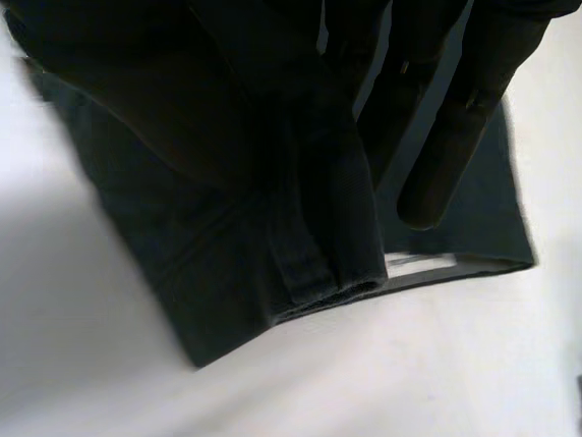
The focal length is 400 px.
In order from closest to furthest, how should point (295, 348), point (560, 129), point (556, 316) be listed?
point (295, 348), point (556, 316), point (560, 129)

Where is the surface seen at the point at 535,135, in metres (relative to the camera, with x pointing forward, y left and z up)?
(0.406, -0.253, 0.085)

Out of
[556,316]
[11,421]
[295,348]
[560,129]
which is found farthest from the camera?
[560,129]

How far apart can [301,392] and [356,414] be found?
3.9cm

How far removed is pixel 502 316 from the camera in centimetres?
30.8

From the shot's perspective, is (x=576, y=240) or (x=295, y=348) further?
(x=576, y=240)

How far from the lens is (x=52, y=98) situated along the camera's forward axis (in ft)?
0.604

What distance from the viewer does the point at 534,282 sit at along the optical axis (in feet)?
1.116

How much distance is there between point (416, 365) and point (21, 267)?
22.3 centimetres

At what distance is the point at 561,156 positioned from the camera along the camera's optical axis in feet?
1.393

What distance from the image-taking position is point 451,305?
284mm

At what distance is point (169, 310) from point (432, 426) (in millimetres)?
181

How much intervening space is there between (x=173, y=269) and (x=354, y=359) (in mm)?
119

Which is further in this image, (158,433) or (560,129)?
(560,129)

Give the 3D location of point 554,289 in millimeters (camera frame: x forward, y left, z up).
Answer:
(352, -236, -64)

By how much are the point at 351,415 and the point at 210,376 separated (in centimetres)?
8.6

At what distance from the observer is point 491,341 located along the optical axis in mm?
295

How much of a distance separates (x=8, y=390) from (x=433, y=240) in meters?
0.253

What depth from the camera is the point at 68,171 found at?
181 mm

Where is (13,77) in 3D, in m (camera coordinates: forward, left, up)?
(0.180, 0.124, 0.063)

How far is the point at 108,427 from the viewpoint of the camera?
16.4 cm

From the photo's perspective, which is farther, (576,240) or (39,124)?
(576,240)

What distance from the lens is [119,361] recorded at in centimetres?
17.2
